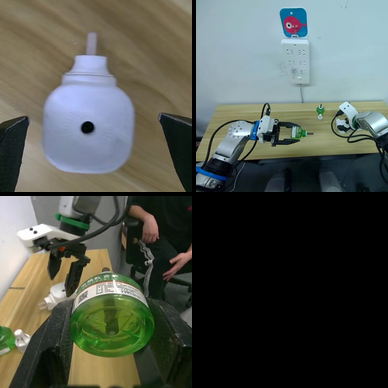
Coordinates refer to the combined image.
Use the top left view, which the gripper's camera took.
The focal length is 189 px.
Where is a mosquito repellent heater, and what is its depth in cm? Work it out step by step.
Pixel: (88, 128)
Endpoints: (46, 101), (132, 105)
Span in pixels = sqrt((132 - 46)^2 + (105 - 101)^2) = 86 px
Real span: about 5.0 cm
Distance from the camera = focal length * real span / span in pixels = 189 * 5.0 / 86 = 11.0 cm
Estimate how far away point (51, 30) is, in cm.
14.4
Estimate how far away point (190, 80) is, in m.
0.15
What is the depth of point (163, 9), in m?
0.15
